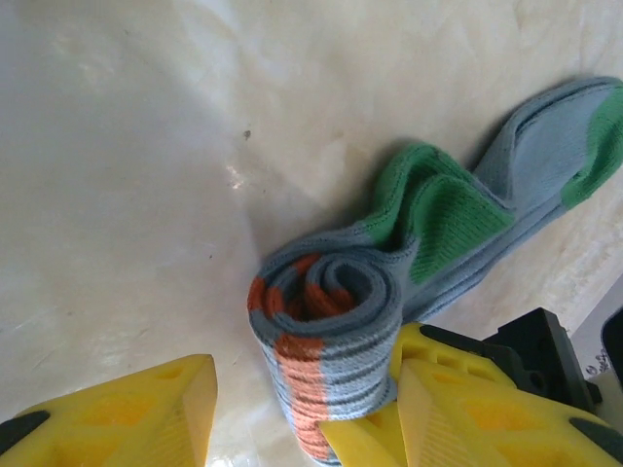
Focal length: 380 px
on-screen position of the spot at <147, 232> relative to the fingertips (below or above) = above
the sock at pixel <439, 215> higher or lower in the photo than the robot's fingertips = higher
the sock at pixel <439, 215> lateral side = right
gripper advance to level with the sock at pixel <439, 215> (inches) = 1.9
